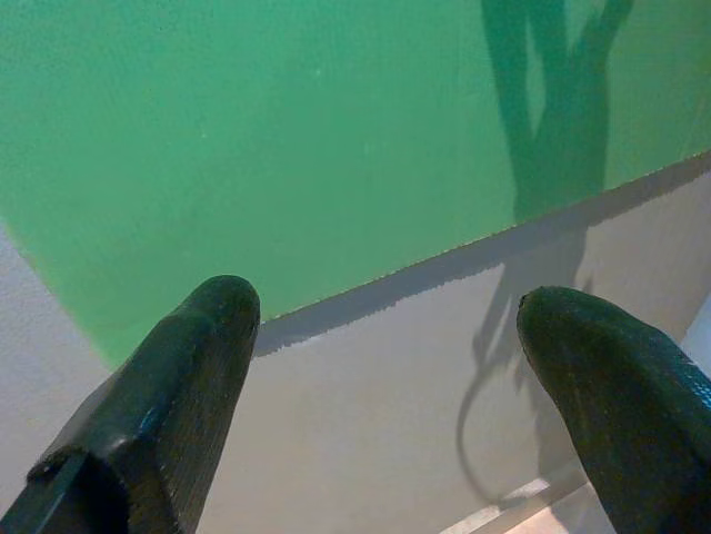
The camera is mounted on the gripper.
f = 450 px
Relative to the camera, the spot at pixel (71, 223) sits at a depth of 18 centimeters.
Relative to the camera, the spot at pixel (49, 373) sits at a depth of 22 centimeters.
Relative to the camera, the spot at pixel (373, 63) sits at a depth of 20 centimeters.
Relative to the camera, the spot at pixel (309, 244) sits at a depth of 24 centimeters.
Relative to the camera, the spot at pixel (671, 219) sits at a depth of 42 centimeters.
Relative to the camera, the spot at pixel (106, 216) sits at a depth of 19 centimeters.
